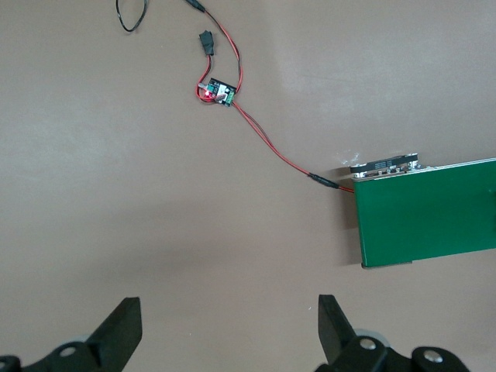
is the small circuit board at (x=218, y=88) on the gripper's right side
Return a boolean. false
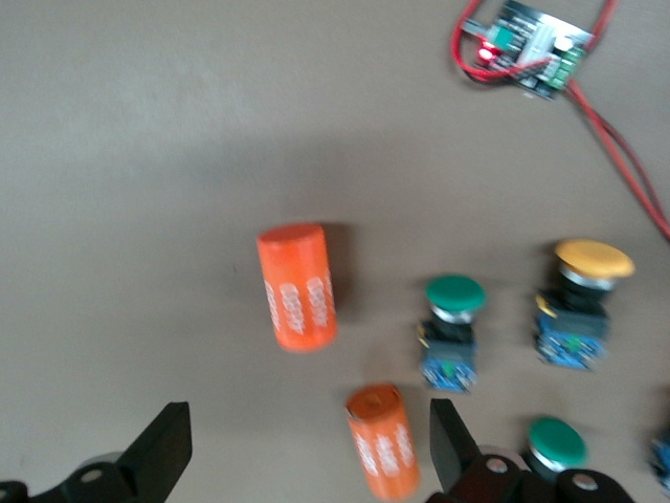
is the yellow button at (x=592, y=259) on the gripper's right side
Return a boolean. true
